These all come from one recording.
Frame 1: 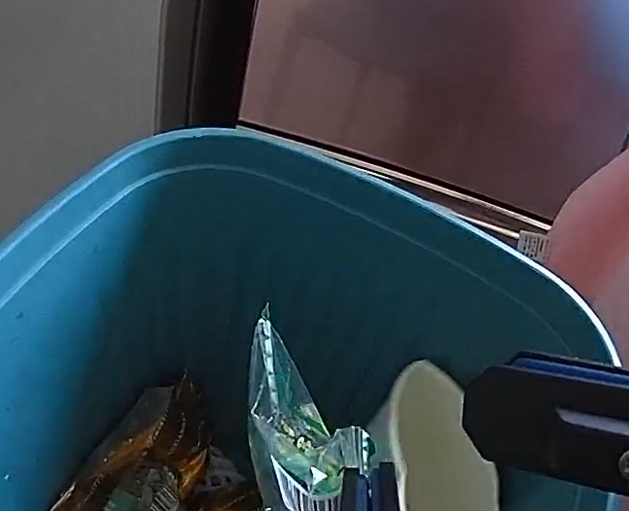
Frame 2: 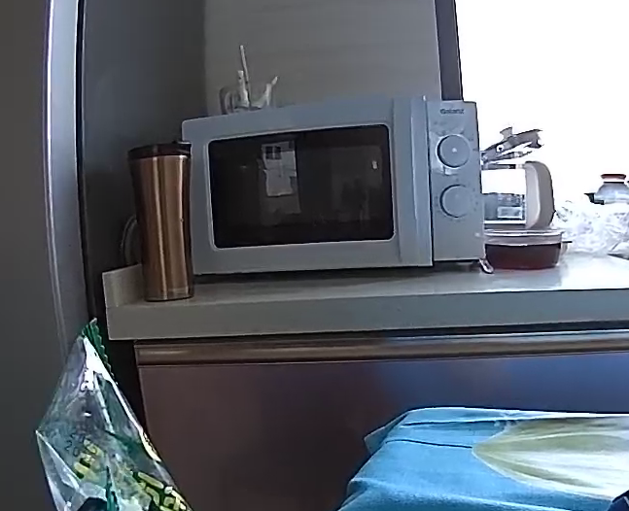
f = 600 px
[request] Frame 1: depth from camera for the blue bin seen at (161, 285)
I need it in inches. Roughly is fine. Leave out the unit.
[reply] 9
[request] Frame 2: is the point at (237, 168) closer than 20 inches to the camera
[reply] no
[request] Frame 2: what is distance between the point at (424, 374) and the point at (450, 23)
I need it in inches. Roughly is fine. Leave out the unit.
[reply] 36
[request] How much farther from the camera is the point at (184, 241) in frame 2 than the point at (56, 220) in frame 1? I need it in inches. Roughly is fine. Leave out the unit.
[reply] 24
